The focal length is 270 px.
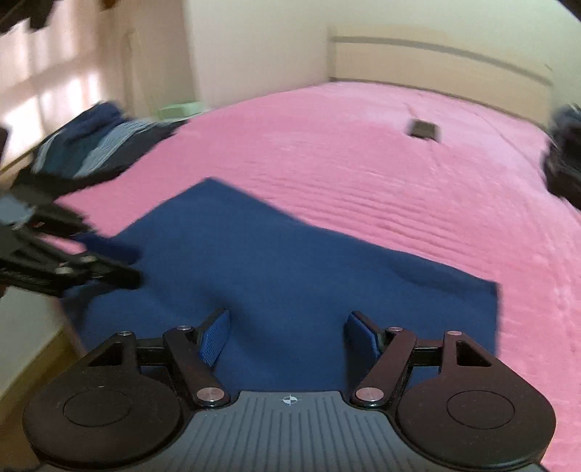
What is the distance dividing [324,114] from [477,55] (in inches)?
51.83

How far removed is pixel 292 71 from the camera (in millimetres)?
1205

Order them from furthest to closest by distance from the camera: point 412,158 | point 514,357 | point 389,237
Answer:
point 412,158 → point 389,237 → point 514,357

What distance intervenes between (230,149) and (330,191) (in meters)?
0.276

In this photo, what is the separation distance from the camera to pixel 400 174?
0.419 meters

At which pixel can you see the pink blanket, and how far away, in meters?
[363, 163], 0.447 meters

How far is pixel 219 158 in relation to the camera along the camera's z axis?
19.75 inches

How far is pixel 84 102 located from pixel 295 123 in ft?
3.693

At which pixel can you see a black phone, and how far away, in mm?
(423, 130), 610 mm

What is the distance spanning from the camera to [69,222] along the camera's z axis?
179 mm

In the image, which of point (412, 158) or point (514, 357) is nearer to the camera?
point (514, 357)

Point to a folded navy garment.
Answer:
[291,272]

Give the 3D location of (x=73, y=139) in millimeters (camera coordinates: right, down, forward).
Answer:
(-568, -286, 477)

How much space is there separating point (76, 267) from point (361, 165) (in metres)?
0.434

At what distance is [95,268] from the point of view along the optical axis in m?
0.161

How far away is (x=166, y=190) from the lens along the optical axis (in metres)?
0.417

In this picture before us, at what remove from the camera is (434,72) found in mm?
1228

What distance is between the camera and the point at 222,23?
755 millimetres

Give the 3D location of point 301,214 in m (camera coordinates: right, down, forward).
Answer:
(0.010, -0.045, 0.335)

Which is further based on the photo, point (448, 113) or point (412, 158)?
point (448, 113)
